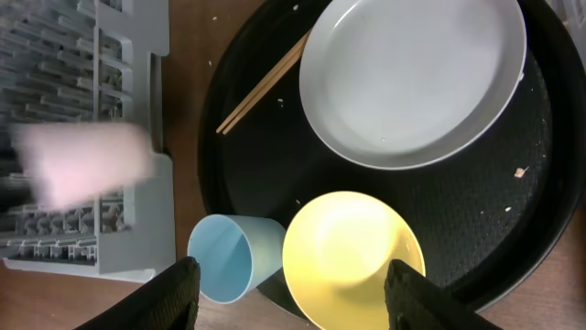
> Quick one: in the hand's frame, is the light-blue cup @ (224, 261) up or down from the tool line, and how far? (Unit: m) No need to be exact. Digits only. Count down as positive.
0.14
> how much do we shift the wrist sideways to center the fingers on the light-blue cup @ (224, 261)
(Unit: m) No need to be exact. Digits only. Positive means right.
-0.07
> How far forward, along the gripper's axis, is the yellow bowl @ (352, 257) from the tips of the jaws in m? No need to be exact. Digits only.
0.15
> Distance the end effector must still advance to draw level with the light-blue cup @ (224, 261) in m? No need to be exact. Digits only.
0.16
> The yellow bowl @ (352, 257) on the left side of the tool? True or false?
false
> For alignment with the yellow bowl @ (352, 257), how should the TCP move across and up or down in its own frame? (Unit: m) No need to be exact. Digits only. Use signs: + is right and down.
0.06, 0.13
